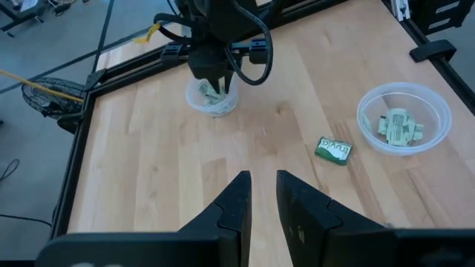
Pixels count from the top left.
1. How wide does the green packet measure?
It measures about 3.3 cm.
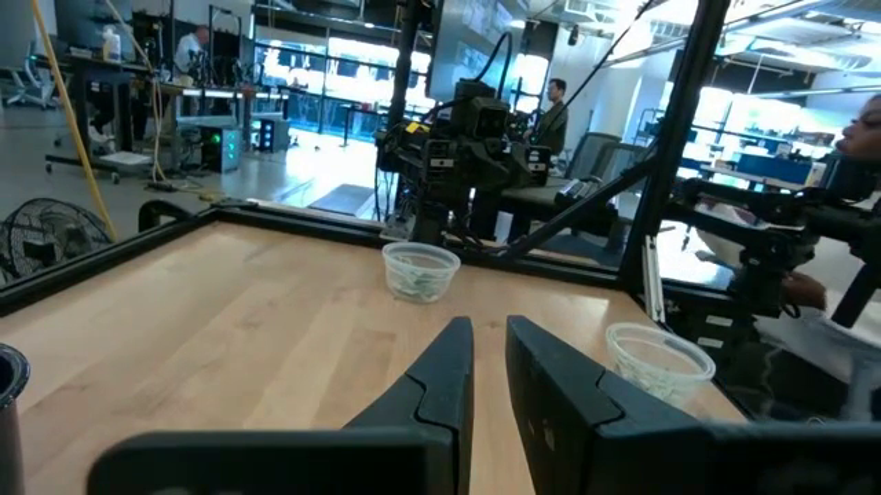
2. How wide does the bowl at [410, 277] measure?
It measures about 9.1 cm.
